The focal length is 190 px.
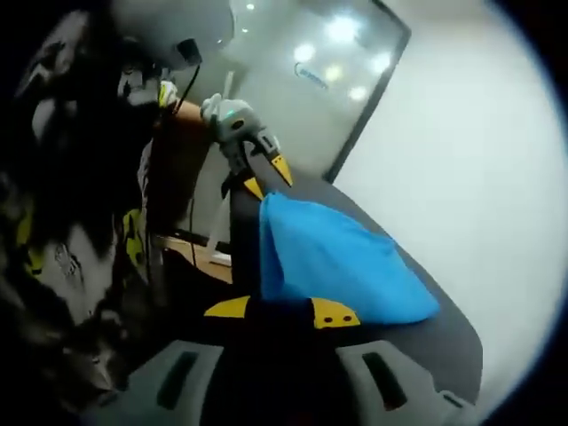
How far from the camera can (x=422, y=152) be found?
66.6 centimetres

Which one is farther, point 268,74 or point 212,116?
point 268,74

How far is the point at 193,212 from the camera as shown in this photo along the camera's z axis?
112.7 cm

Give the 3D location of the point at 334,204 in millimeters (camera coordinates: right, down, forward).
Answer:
(171, -26, 618)

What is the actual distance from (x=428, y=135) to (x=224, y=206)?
3.627ft

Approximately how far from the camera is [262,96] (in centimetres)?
87.9

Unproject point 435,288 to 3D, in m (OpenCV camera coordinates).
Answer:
(0.461, 0.233, 0.392)

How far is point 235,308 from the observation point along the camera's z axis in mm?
88

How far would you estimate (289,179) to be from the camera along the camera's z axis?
0.33 metres

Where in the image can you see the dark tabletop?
(445, 332)

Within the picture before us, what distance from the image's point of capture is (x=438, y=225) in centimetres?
54.1

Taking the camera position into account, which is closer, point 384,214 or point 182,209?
point 384,214

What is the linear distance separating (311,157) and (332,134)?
0.685 ft

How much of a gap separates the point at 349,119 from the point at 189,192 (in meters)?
1.12

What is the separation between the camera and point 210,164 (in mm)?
1008

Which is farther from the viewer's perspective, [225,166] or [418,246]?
[225,166]

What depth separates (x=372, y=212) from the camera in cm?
87.3

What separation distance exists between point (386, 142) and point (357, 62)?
1.909ft
